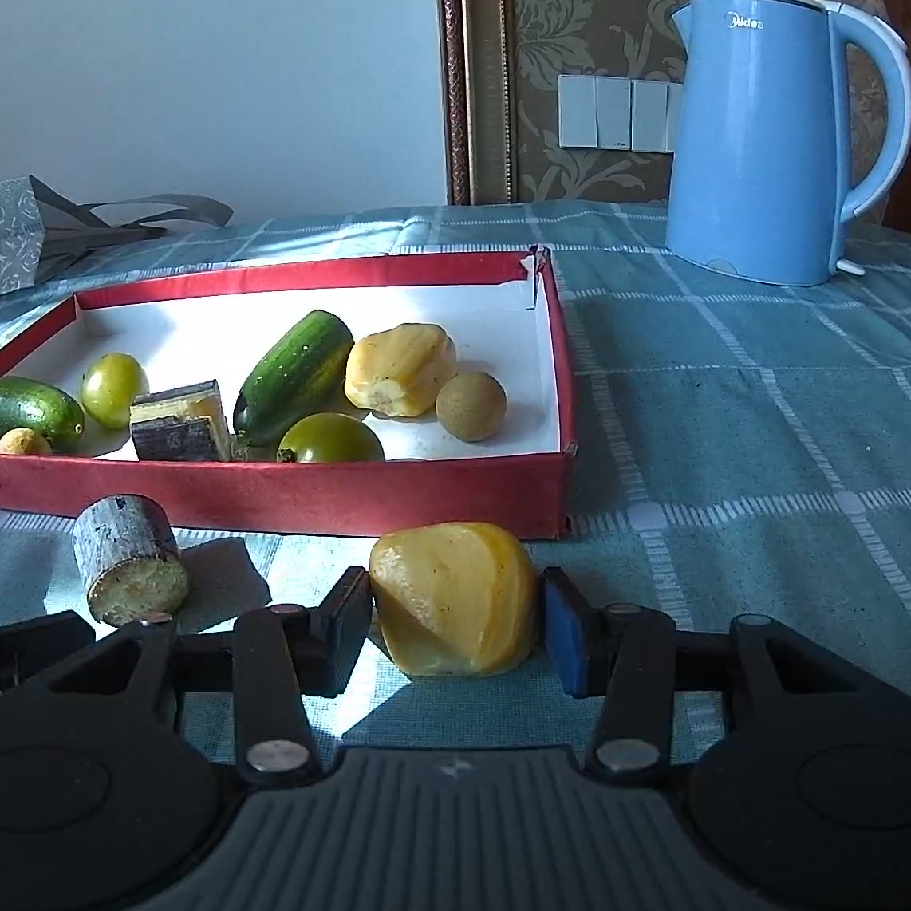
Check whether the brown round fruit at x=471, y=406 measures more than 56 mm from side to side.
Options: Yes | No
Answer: No
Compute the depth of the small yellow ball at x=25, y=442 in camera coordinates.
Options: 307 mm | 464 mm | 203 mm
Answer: 203 mm
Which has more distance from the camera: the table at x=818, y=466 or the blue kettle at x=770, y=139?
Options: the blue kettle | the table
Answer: the blue kettle
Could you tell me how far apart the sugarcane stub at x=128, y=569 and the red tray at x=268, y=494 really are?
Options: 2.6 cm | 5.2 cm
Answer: 5.2 cm
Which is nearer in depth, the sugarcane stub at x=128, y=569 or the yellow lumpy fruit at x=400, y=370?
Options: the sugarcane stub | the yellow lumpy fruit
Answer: the sugarcane stub
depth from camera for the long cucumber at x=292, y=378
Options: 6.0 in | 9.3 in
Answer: 9.3 in
